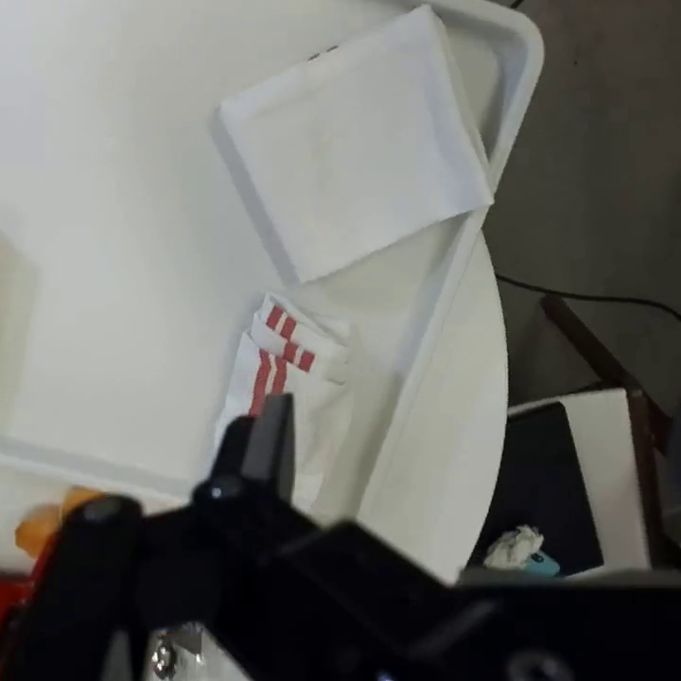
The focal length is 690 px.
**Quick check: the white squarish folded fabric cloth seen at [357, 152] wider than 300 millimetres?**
no

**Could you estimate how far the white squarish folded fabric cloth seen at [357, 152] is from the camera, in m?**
Close to 0.512 metres.

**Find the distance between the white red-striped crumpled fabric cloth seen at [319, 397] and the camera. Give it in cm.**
Depth: 55.9 centimetres.

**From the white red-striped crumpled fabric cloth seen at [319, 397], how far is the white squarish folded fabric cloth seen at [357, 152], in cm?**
Somewhere around 19.3 centimetres.

